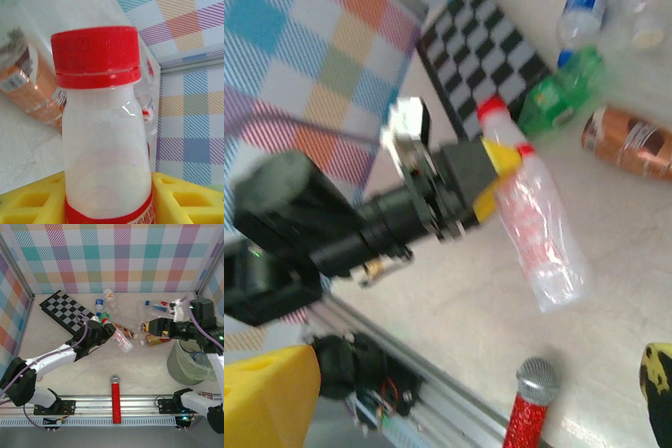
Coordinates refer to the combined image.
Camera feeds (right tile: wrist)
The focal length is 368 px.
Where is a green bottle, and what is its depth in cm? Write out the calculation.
Position in the image: (555, 93)
Opposite edges: (548, 76), (578, 112)
Apparent size = √((578 − 548)² + (112 − 76)²) = 47 px
Actual size ≈ 6.6 cm
Depth = focal length × actual size / apparent size = 368 × 6.6 / 47 = 51.7 cm
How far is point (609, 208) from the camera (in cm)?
45.7
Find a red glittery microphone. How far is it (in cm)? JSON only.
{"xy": [534, 401], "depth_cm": 41.2}
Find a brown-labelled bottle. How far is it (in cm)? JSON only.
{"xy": [645, 149], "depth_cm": 39.3}
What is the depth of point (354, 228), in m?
0.309
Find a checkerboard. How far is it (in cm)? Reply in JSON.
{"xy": [486, 46], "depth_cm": 62.7}
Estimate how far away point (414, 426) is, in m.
0.565
